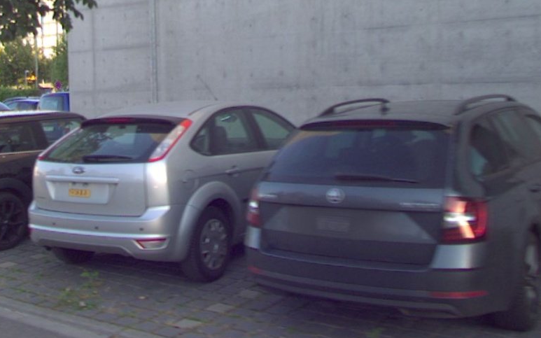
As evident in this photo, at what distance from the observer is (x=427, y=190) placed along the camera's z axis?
4082mm

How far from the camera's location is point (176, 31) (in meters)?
13.6

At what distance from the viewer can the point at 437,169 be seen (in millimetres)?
4160

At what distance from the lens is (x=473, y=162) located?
4.24 metres

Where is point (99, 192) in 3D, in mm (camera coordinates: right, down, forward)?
(-1365, 188, 5451)

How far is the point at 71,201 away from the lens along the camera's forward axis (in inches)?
222

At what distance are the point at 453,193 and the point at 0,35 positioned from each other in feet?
22.1

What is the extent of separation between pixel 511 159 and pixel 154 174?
252 centimetres

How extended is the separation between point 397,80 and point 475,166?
734cm

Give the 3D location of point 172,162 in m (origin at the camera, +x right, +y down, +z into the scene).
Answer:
(-0.79, -0.05, 5.49)

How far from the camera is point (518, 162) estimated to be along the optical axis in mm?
4770

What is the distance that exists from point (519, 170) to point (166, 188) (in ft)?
8.13

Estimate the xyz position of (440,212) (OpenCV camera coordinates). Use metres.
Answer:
(0.91, 0.22, 4.04)

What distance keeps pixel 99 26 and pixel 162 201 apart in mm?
10065

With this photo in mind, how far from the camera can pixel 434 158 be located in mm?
4166

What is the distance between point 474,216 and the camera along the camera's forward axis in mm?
4021

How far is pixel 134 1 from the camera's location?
14.1 m
